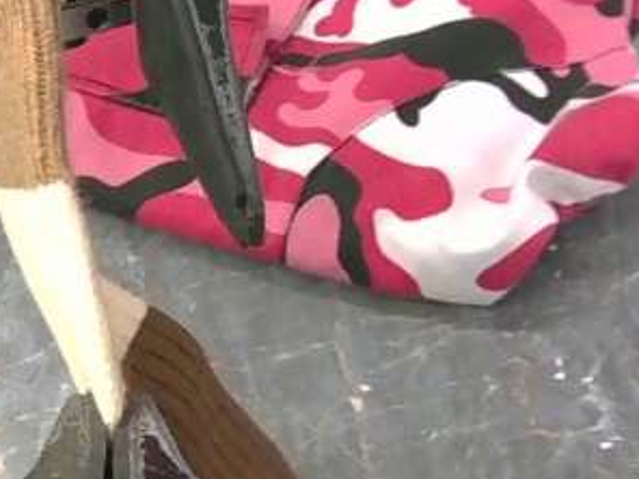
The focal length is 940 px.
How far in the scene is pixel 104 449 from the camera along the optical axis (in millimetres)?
112

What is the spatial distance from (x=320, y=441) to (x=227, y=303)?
0.247 feet

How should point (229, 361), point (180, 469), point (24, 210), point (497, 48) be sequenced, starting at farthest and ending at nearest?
point (497, 48)
point (229, 361)
point (24, 210)
point (180, 469)

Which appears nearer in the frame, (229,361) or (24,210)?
(24,210)

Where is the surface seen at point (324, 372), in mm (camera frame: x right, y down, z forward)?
(1, 55, 388)

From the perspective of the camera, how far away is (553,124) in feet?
1.35

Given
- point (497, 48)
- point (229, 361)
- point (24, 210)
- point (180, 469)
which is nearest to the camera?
point (180, 469)

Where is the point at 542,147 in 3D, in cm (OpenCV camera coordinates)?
(8.2, -3.4, 38.6)

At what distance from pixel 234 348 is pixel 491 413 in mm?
104

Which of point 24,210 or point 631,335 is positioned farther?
point 631,335

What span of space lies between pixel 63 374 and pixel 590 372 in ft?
0.69

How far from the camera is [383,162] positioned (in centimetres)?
40.4

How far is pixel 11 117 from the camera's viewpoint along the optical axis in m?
0.12

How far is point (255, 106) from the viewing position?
434mm

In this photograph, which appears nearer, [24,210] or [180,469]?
[180,469]

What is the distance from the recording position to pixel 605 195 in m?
0.39

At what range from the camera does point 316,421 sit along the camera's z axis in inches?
14.79

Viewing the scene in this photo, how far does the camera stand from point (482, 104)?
1.414 ft

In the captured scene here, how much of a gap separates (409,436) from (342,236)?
84 mm

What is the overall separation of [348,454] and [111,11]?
0.662 feet

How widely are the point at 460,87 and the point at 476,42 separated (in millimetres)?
23

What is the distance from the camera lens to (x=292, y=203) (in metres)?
0.40

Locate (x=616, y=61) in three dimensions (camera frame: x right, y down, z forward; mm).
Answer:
(124, -76, 443)
